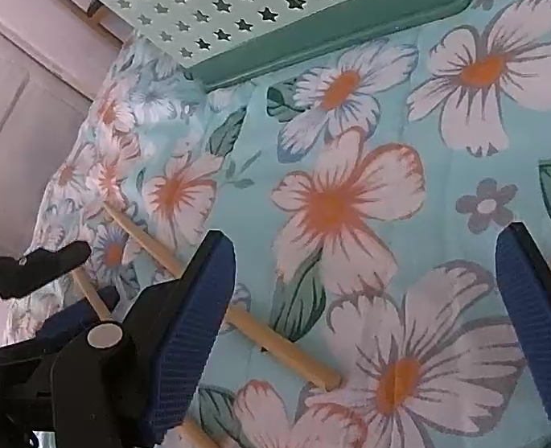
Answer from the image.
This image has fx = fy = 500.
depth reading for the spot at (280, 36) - 24 centimetres
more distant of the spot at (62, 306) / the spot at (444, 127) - the spot at (62, 306)
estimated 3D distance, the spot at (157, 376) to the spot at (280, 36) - 20 centimetres
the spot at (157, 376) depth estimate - 8 centimetres
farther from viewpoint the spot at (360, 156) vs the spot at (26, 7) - the spot at (26, 7)
